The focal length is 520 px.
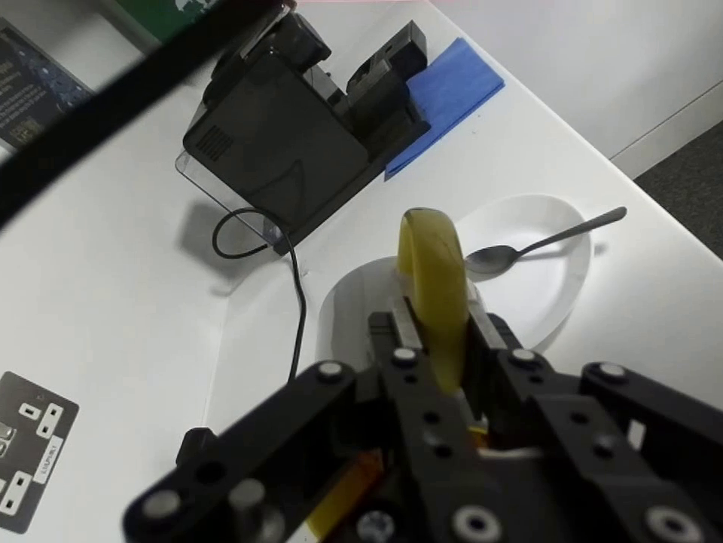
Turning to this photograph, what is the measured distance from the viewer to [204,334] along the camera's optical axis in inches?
31.38

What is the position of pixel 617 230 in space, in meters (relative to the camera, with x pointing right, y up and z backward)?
(0.199, 0.032, -0.415)

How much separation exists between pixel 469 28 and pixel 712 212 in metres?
0.797

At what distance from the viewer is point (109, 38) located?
1127 mm

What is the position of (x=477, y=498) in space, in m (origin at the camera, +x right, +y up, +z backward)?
(0.017, -0.033, -0.077)

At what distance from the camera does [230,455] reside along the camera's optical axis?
9.3 cm

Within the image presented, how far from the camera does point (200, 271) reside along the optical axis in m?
0.887

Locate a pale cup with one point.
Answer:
(350,309)

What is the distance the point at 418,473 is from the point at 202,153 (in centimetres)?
69.9

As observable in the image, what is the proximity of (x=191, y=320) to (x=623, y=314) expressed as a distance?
62.0cm

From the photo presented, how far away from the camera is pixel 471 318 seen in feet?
0.508

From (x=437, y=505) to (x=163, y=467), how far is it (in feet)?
2.005

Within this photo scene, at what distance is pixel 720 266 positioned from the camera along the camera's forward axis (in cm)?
34.4

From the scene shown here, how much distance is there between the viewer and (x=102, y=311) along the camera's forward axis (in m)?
0.667

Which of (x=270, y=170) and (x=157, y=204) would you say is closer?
(x=270, y=170)

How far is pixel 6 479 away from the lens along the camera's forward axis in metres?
0.461

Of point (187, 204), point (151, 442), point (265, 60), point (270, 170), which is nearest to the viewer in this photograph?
point (151, 442)

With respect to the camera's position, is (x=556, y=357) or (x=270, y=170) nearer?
(x=556, y=357)
